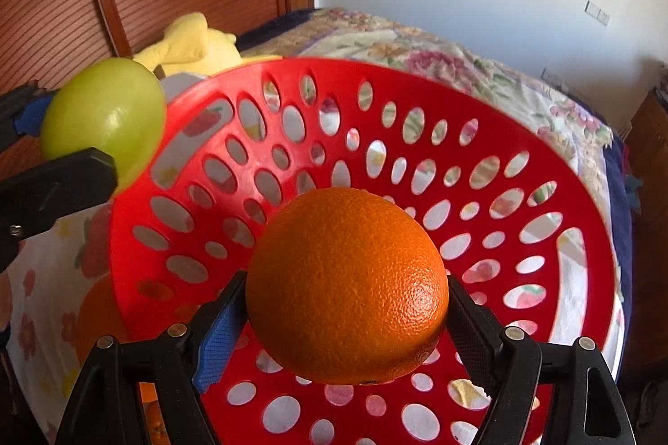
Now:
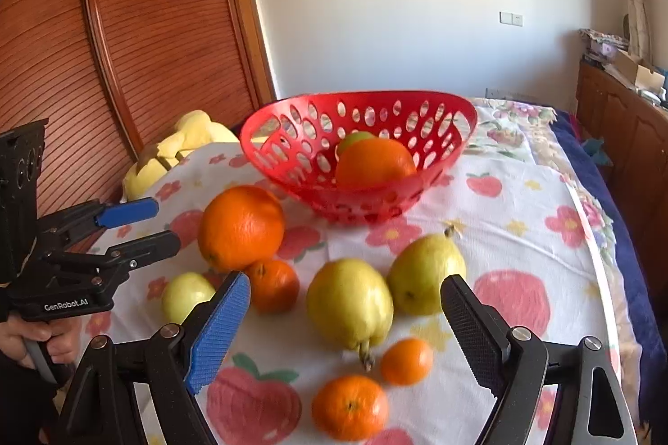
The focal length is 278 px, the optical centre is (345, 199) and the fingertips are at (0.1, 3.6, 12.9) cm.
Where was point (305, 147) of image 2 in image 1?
[276, 159]
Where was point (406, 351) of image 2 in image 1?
out of view
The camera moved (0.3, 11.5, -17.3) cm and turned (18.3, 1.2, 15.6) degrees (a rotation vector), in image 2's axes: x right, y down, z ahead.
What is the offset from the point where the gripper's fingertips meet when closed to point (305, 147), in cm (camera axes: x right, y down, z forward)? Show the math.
In image 1: (276, 159)
Lens distortion: small
Without the rotation = (276, 159) rotated by (-18.3, -1.2, -15.6) degrees = (272, 269)
Shift in y = 269 - 147 = 122 px
Pixels from centre = 269 - 199 = 70 px
Depth = (focal length × move down - pixels from centre × move ahead) / shift = (278 × 11.5 - 70 × (-17.3)) / 122 = (3197 - (-1211)) / 122 = 4408 / 122 = 36.1 cm
Right of the camera ≈ -5.4 cm
Down from the camera ≈ -6.9 cm
Offset = (right, down, depth) - fingertips = (-5.4, -6.9, 36.1) - (0.1, 3.6, 12.9) = (-5.5, -10.5, 23.2) cm
Would closing now pinch that exact spot? no
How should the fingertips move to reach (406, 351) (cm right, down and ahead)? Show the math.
In image 1: out of view, so can't triangulate
Depth by eye ≈ 15.6 cm
Right of the camera ≈ 3.9 cm
Down from the camera ≈ 9.8 cm
Offset = (right, down, depth) - fingertips = (3.9, 9.8, 15.6) - (0.1, 3.6, 12.9) = (3.8, 6.2, 2.7) cm
Would closing now pinch that exact spot? no
